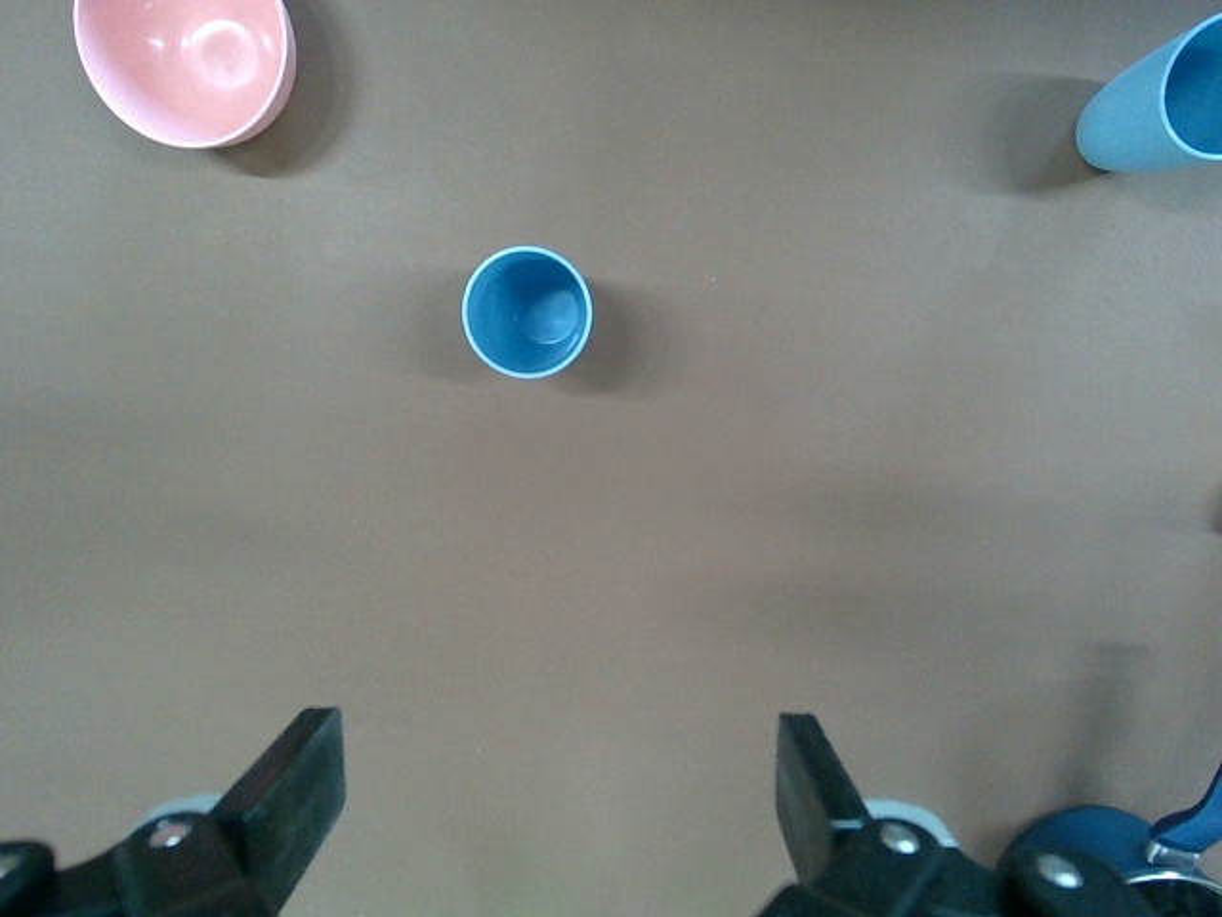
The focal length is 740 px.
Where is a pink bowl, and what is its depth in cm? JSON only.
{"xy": [197, 75], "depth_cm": 50.8}
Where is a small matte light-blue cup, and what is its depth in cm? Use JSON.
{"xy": [527, 306], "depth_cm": 54.7}
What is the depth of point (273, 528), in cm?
59.3
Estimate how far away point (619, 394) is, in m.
0.563
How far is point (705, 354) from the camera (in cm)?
55.5
